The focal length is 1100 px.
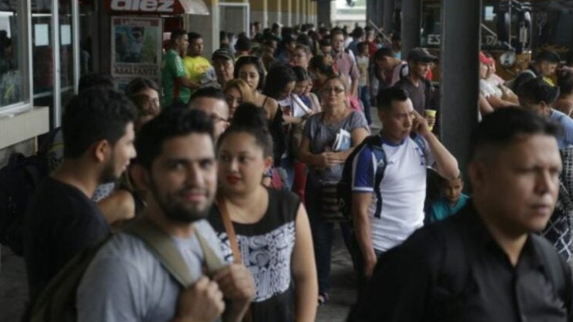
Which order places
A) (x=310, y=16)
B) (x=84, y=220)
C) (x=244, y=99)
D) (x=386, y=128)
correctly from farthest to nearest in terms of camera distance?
(x=310, y=16) > (x=244, y=99) > (x=386, y=128) > (x=84, y=220)

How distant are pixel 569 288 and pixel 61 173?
173cm

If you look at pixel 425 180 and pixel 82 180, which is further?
pixel 425 180

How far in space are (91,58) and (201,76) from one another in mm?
2753

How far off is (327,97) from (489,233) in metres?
4.90

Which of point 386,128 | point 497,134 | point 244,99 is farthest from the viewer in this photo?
point 244,99

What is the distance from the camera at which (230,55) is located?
10595mm

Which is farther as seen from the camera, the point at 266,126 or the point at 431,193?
the point at 431,193

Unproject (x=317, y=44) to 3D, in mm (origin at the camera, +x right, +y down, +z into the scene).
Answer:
(610, -2317, 21826)

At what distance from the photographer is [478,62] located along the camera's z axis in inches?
395

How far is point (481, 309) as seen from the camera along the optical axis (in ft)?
9.52

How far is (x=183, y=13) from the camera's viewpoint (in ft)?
46.0

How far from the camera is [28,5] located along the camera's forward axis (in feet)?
35.4

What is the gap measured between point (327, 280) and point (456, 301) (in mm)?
5258

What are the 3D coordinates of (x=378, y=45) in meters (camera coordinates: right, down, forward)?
(2.16, -2.73, 26.01)

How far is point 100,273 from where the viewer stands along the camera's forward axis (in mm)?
2836

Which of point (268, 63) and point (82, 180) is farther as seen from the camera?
point (268, 63)

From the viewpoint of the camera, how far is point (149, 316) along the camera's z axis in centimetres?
291

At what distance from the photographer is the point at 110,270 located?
2.82m

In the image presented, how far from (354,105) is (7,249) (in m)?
3.66

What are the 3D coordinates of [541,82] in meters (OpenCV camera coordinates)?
(1.81, -0.56, 7.81)

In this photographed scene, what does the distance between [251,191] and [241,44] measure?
34.3 feet

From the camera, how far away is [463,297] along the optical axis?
290 centimetres
